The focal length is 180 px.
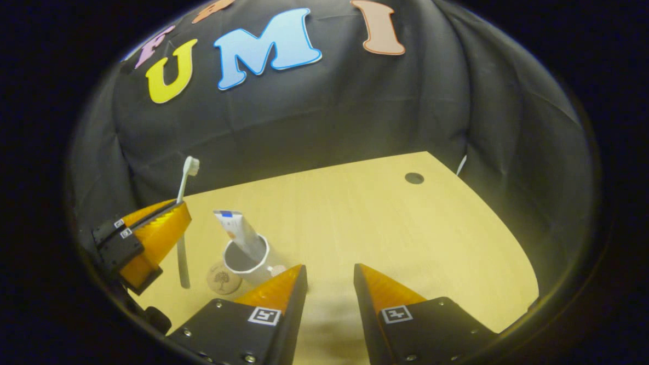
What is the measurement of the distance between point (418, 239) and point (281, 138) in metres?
0.49

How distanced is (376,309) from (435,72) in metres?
0.73

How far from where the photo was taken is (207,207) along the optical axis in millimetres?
468

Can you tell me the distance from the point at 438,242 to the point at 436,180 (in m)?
0.22

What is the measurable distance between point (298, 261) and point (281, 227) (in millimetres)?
105

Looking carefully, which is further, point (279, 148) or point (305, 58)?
point (279, 148)

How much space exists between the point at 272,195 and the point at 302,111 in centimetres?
29.4

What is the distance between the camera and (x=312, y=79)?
1.435ft

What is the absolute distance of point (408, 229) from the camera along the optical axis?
308mm

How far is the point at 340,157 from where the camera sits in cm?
57.7

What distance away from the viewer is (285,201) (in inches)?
17.46

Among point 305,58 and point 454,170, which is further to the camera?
point 454,170

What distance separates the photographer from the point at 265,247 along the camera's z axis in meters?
0.22

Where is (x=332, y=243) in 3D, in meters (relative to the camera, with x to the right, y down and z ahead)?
(0.015, 0.130, 0.318)

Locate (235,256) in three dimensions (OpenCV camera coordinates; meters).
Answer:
(-0.138, 0.125, 0.223)

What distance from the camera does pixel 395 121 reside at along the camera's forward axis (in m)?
0.52

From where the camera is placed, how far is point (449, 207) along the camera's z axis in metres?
0.33

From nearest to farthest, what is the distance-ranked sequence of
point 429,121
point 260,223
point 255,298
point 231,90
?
point 255,298 < point 260,223 < point 231,90 < point 429,121

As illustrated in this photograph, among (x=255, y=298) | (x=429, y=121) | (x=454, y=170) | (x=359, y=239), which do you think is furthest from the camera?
(x=454, y=170)

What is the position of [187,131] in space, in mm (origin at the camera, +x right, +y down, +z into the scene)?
(-537, -234, 504)

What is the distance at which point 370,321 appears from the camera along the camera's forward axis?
0.208 ft

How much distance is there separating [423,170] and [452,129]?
11.57 inches

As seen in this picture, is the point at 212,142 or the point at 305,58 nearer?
the point at 305,58
